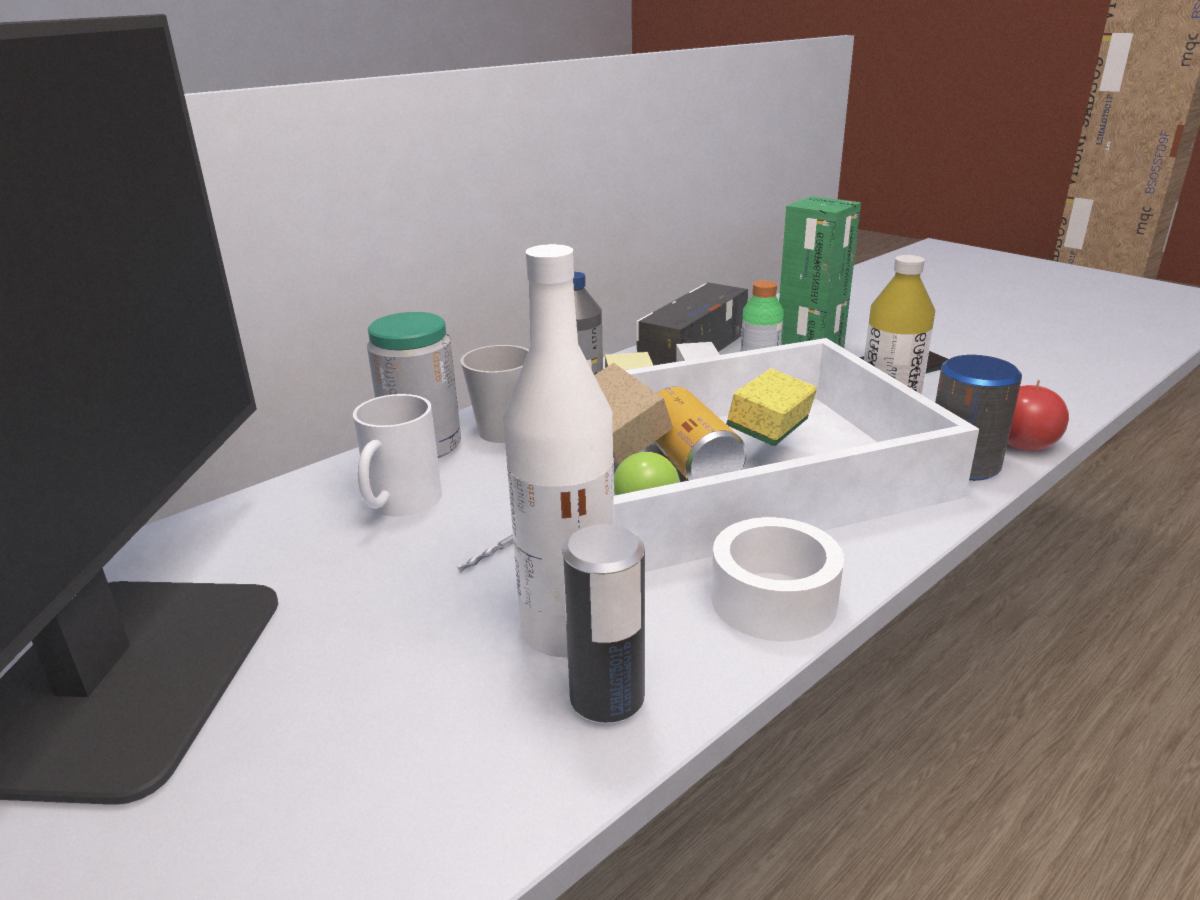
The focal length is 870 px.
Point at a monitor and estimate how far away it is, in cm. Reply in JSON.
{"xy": [107, 411], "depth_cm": 62.0}
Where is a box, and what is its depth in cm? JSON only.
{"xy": [818, 269], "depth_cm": 109.0}
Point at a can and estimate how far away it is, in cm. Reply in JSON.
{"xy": [699, 438], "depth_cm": 83.4}
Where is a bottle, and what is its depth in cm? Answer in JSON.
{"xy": [762, 318], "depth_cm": 109.1}
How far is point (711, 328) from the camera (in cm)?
116.2
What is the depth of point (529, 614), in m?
0.654
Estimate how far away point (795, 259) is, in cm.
110.6
